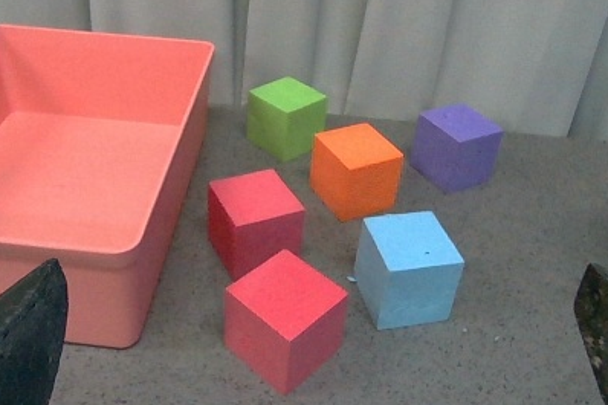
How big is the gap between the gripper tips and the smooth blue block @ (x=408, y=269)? Roughly 13.4 in.
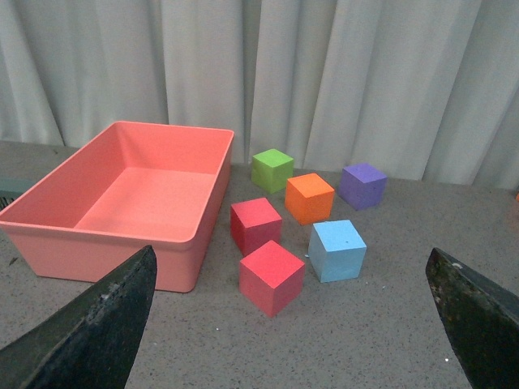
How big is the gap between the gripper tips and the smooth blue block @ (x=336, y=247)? Roughly 13.6 in.
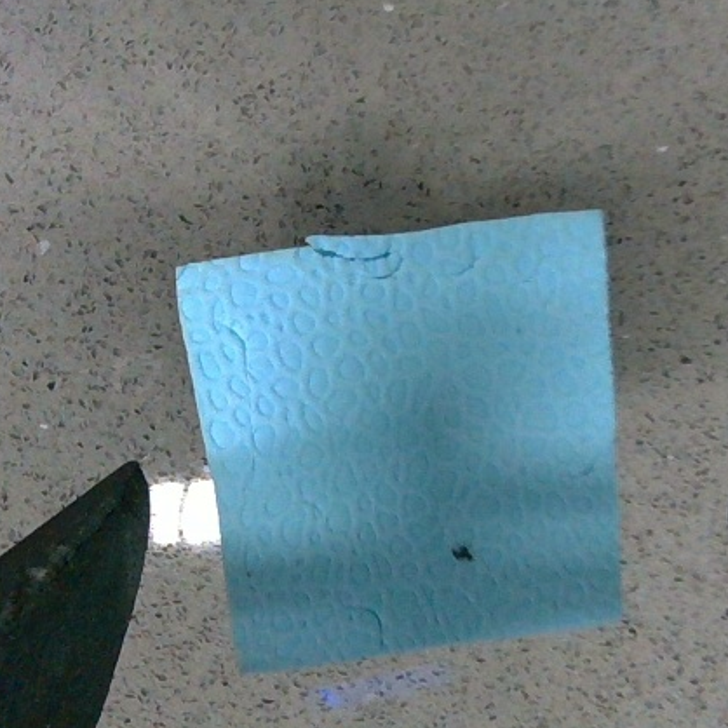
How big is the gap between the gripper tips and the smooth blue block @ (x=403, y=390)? Roughly 0.6 in.
